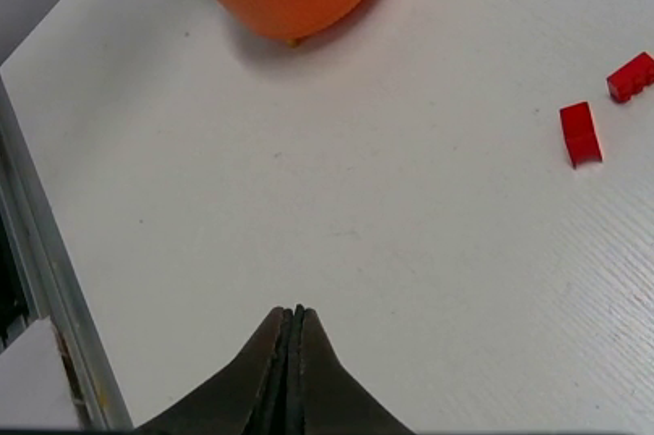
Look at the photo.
gripper pushed 29 centimetres where it points... still short of the tiny red lego @ [638, 73]?
Answer: No
